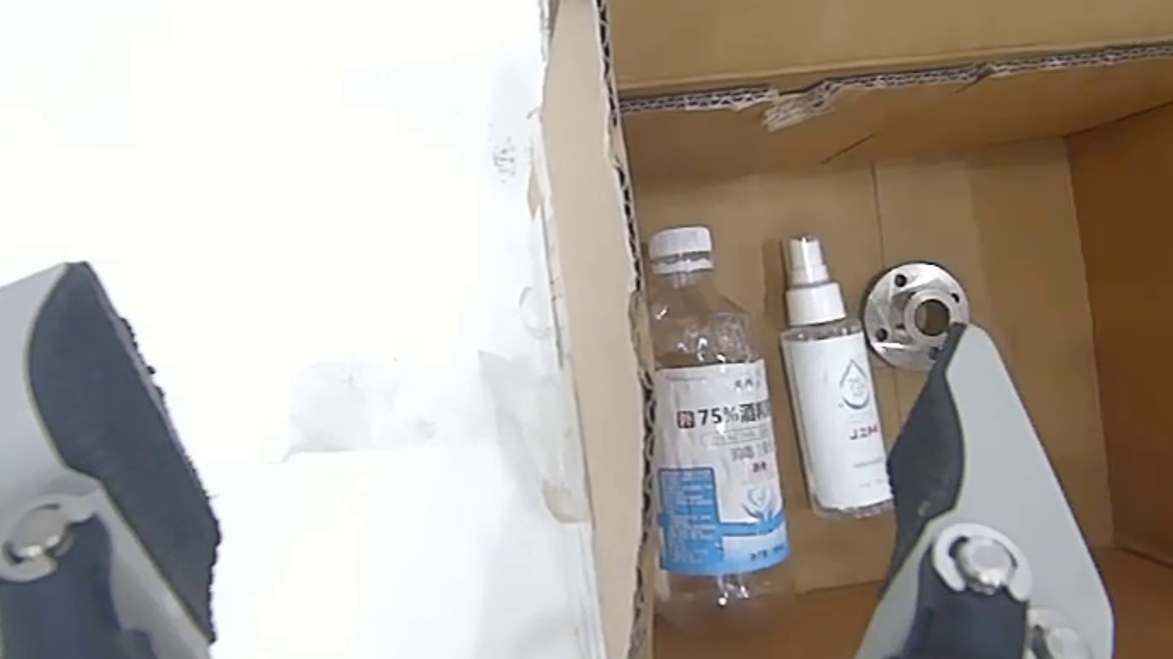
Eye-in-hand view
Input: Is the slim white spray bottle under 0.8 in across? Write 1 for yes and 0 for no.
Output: 0
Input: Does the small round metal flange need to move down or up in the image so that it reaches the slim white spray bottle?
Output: down
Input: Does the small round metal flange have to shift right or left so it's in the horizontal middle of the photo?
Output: left
